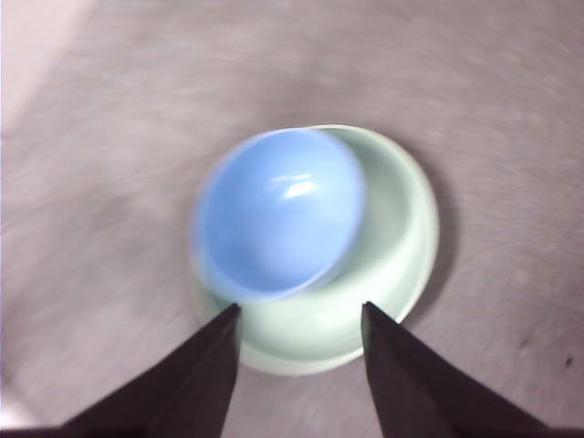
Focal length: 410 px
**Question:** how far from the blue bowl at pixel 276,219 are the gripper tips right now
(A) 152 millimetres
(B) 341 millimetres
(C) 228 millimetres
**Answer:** C

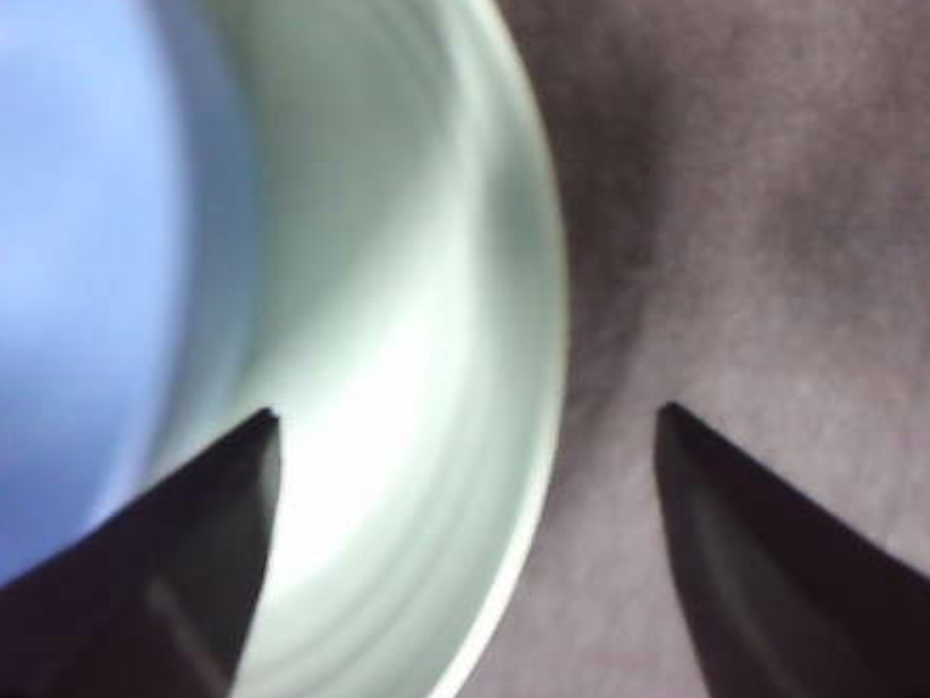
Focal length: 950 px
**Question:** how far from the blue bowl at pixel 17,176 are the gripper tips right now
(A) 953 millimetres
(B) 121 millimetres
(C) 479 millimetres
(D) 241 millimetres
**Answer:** B

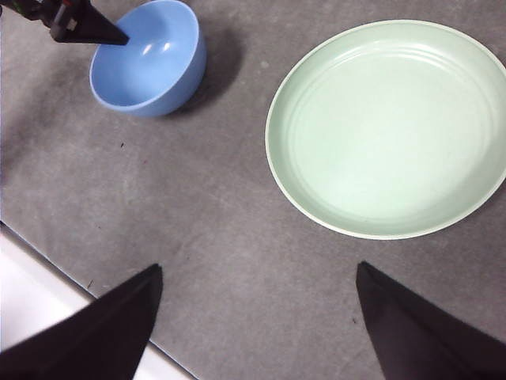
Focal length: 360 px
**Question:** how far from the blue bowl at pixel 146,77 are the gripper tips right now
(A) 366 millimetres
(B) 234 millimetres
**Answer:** A

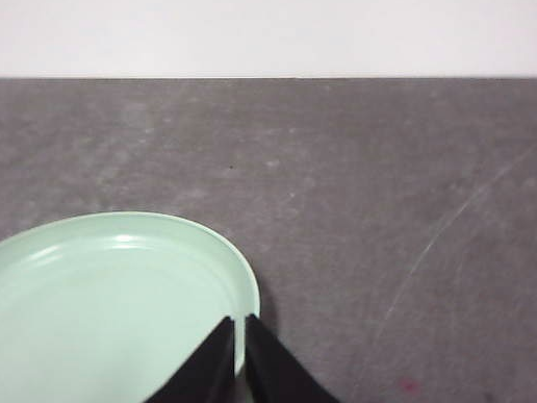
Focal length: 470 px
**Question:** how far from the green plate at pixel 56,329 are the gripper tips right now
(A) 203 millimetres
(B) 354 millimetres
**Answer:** A

